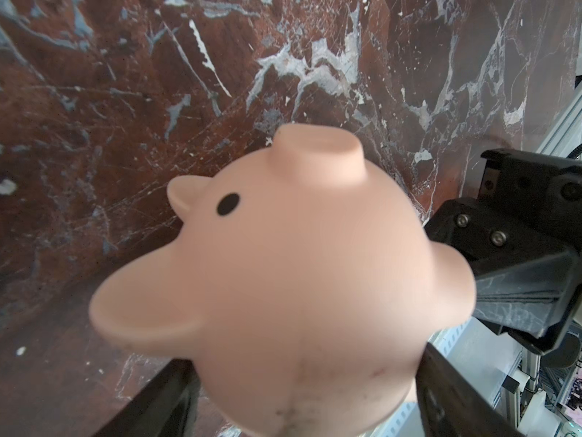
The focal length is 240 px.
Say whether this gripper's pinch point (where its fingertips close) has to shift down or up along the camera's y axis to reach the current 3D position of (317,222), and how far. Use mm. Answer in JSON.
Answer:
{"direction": "up", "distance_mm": 49}

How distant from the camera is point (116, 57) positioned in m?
0.104

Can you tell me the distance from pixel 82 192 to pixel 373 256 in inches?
4.71

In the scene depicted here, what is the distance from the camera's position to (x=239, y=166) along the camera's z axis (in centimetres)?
8.0

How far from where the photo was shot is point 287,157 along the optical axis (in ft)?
0.233

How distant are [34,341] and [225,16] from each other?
6.26 inches

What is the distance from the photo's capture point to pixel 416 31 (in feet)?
0.589

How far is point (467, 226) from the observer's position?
13.3cm

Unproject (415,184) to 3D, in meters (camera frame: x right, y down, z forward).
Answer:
(0.117, -0.029, 0.221)

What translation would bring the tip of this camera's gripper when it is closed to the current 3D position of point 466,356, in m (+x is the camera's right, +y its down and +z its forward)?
(0.286, 0.165, 0.292)

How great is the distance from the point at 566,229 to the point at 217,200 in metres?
0.151

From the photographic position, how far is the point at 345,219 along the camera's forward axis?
6.6 centimetres

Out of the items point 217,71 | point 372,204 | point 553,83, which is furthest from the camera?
point 553,83

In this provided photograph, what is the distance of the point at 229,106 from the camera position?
0.129 metres

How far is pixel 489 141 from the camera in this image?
0.273m

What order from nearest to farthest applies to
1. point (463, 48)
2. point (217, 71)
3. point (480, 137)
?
point (217, 71), point (463, 48), point (480, 137)

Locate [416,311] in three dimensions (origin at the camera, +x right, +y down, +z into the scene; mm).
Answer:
(37, 26, 70)

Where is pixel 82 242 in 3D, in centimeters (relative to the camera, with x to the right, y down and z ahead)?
(-9.0, 1.0, 11.3)

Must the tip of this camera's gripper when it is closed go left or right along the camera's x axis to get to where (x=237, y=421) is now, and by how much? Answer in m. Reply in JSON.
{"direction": "left", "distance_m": 0.024}

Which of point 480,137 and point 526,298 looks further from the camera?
point 480,137

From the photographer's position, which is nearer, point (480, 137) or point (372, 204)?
point (372, 204)

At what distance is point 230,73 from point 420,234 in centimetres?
11.4

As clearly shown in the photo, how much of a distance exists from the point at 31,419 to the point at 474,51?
38.7cm

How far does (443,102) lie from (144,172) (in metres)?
0.243

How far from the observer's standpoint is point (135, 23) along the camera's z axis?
0.343ft

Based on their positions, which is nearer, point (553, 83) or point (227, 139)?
point (227, 139)

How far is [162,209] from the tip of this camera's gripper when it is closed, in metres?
0.093
